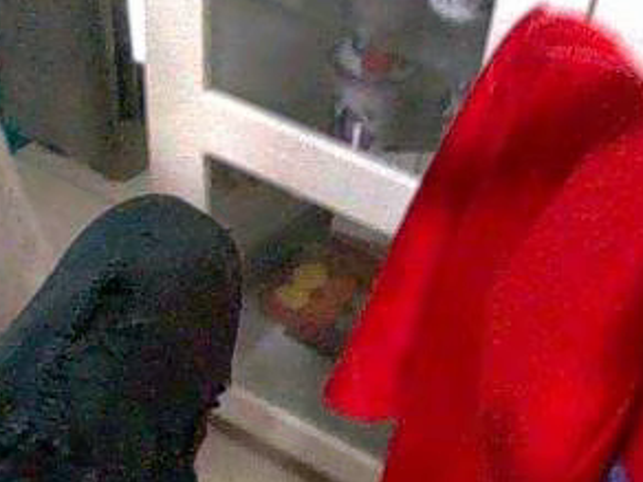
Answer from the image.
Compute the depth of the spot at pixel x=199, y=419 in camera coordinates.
Its depth is about 9.0cm.
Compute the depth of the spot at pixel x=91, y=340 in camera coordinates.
Its depth is about 7.8cm.
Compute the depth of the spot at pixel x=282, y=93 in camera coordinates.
Its depth is about 81.8cm.
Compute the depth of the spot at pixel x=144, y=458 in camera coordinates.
Its depth is about 7.6cm.
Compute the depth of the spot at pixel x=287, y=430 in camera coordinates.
Its depth is about 99.8cm.
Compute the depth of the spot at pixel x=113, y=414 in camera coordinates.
Its depth is about 7.4cm.
